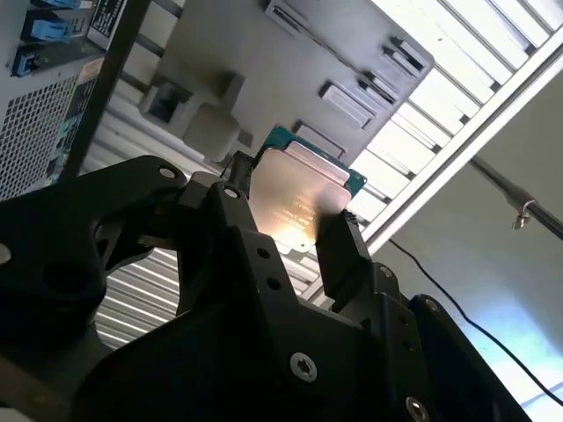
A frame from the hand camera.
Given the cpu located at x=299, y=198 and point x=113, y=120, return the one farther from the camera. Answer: Of the cpu located at x=299, y=198 and point x=113, y=120, the one sitting further away is point x=113, y=120.
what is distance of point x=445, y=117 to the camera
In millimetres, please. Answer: Point x=445, y=117 lies at roughly 365 millimetres from the camera.
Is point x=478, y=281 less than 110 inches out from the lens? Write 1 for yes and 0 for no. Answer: 1
